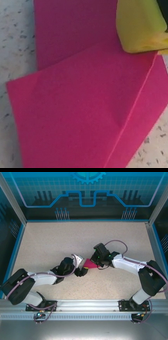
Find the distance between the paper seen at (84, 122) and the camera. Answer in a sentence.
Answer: Measured from the camera, the paper seen at (84, 122) is 134 mm away.
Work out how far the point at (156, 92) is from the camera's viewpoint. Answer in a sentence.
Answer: The distance between the lens and the point at (156, 92) is 199 mm.
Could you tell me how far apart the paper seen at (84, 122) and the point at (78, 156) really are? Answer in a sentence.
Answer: distance from the paper seen at (84, 122) to the point at (78, 156) is roughly 15 mm
